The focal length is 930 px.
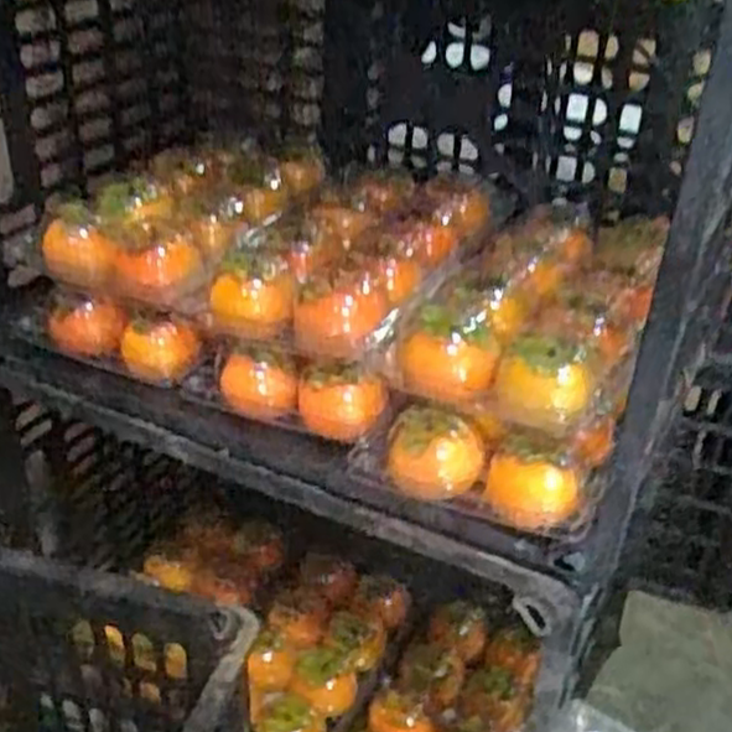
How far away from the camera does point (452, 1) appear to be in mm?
706

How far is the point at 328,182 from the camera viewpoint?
710mm

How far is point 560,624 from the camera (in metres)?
0.527

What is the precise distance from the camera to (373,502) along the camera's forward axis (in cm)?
56.7

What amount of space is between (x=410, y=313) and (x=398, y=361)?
0.095 feet

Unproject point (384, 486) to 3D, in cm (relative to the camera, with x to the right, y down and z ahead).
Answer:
(1.1, 7.2, 54.8)

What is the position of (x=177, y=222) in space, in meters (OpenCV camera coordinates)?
(-0.127, -0.095, 0.635)

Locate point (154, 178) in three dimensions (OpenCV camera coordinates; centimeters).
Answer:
(-15.8, -13.8, 70.7)

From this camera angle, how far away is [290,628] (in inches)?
34.34

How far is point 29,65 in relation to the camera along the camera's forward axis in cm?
70.1

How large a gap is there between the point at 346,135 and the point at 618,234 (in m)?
0.296

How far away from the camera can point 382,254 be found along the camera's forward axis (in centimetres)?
62.1

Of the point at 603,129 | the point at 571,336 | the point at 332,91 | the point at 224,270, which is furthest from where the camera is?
the point at 332,91

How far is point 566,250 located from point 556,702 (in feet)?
0.978

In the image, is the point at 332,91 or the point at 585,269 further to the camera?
the point at 332,91

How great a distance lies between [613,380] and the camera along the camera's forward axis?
1.728 ft

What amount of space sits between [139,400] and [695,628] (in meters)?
0.645

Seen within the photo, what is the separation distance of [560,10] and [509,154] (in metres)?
0.110

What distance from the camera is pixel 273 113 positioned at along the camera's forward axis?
84.2cm

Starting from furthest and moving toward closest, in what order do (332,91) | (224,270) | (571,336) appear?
1. (332,91)
2. (224,270)
3. (571,336)

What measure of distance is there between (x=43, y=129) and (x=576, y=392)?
468 mm

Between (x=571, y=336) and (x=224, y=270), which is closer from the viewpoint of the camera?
(x=571, y=336)

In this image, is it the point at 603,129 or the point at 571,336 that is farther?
the point at 603,129
